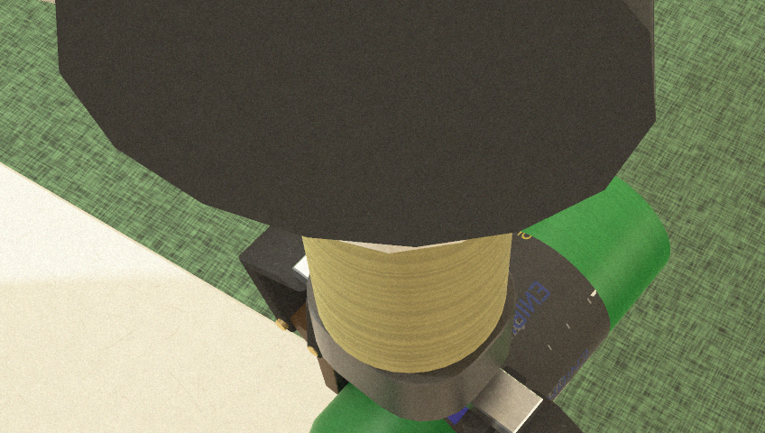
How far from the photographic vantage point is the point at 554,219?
42.0 cm

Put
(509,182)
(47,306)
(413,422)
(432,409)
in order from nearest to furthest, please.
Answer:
1. (509,182)
2. (432,409)
3. (413,422)
4. (47,306)

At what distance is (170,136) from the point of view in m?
0.182

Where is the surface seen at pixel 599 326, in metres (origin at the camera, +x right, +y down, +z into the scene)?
(0.079, 0.040, 0.417)

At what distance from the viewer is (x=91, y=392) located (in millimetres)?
564

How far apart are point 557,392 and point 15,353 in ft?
0.968

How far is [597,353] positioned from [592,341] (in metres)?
1.092

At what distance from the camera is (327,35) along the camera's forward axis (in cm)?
15.6

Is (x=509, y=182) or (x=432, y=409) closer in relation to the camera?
(x=509, y=182)

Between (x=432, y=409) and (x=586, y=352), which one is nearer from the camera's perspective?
(x=432, y=409)

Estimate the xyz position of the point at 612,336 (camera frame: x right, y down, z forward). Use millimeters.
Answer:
(299, 156, 1495)

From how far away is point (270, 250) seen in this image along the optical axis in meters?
0.371

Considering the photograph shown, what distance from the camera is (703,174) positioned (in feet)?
5.327

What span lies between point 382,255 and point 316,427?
0.530 feet

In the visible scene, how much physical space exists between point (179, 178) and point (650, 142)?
1523mm

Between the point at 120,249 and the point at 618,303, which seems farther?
the point at 120,249

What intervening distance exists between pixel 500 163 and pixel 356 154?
2.2 centimetres

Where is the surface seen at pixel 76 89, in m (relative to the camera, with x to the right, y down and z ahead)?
(-0.046, -0.019, 0.174)

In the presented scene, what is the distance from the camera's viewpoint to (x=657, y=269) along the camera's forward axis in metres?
0.436

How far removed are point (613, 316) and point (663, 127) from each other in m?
1.295

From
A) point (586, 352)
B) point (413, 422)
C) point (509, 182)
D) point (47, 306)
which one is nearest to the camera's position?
point (509, 182)

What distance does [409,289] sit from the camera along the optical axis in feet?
0.861

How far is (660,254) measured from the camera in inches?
17.04
